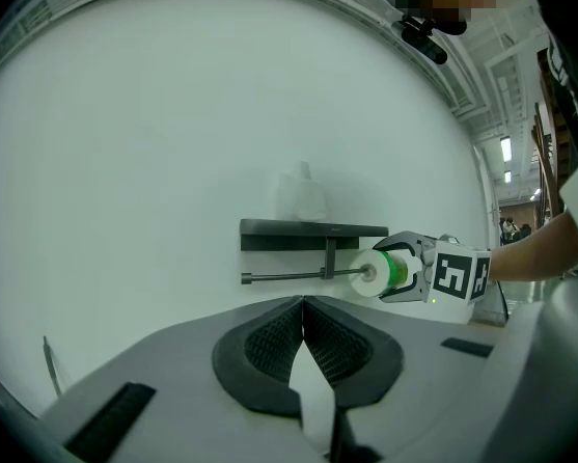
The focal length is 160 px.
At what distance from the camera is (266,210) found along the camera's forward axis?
303 millimetres

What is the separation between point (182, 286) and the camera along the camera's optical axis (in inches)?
9.94

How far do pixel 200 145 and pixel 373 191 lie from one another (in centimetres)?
43.8

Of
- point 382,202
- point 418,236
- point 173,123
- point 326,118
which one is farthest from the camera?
point 382,202

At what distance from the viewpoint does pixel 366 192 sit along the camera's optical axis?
0.388m

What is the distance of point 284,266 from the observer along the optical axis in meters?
0.314

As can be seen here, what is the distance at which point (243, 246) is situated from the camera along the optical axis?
0.287 m

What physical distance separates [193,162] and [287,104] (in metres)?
0.265

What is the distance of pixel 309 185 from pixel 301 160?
16.8cm

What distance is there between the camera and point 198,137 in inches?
10.27

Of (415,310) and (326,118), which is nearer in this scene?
(326,118)

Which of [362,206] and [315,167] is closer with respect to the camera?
[315,167]

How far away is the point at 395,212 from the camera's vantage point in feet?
1.403

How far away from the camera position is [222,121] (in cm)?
27.5

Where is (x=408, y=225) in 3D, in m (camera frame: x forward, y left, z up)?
(0.448, -0.405, 0.014)

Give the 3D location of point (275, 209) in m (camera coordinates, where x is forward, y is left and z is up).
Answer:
(0.309, 0.027, 0.044)

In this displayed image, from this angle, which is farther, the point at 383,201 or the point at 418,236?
the point at 383,201

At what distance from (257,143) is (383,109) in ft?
1.787

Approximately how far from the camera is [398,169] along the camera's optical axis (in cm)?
44.7

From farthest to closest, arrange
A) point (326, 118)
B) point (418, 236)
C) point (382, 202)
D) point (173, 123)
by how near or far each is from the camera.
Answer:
1. point (382, 202)
2. point (326, 118)
3. point (173, 123)
4. point (418, 236)

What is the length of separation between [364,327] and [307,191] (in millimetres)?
169

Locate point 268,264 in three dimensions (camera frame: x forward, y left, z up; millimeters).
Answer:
(303, 41, -64)

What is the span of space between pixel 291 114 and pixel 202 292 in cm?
43.1
